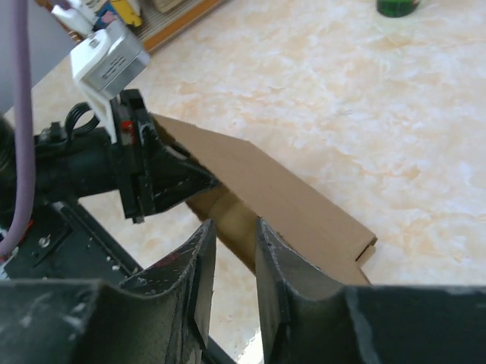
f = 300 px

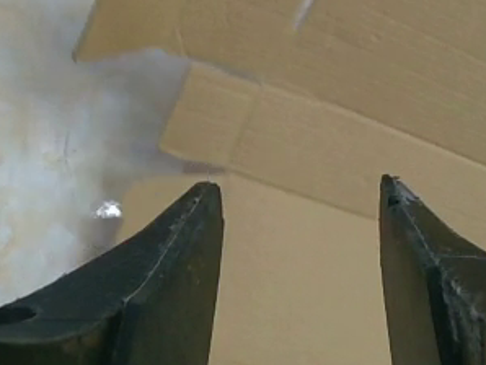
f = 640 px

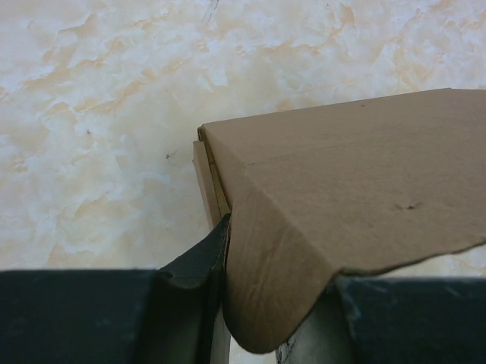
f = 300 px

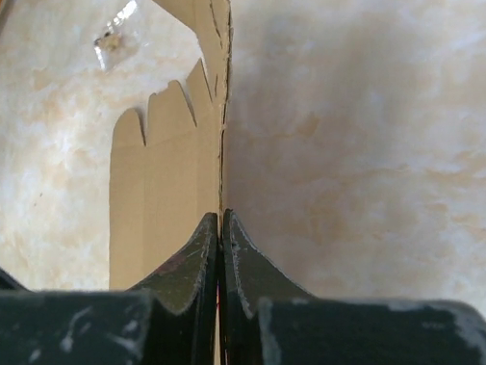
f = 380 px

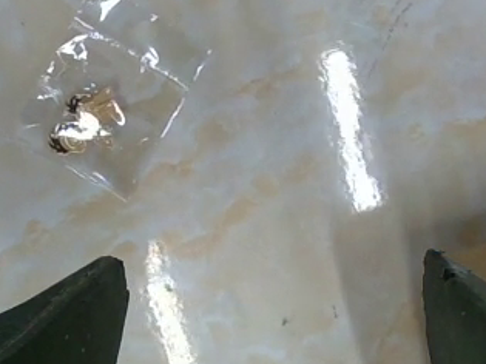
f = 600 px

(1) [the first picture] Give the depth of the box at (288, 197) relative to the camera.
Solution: around 25.3 cm
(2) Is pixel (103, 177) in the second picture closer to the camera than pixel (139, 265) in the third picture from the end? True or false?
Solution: false
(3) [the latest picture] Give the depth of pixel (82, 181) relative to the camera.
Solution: around 24.2 cm
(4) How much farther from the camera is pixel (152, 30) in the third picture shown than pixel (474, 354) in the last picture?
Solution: 11.3 cm
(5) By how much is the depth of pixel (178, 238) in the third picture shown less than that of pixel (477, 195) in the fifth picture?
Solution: 8.1 cm
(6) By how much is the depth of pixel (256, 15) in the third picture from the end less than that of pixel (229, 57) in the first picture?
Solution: 24.8 cm
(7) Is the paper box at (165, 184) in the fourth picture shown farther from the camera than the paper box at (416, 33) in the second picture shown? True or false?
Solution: true
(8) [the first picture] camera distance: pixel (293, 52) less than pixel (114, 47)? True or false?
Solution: false
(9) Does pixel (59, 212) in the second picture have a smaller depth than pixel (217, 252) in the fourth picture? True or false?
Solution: false
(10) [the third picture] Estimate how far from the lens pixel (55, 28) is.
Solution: around 20.5 cm
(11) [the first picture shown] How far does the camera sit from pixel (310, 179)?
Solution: around 36.2 cm
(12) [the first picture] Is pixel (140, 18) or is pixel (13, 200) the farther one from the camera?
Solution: pixel (140, 18)
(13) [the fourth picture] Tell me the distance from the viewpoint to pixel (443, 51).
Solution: around 26.5 cm
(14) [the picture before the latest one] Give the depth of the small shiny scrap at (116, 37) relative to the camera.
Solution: around 40.2 cm
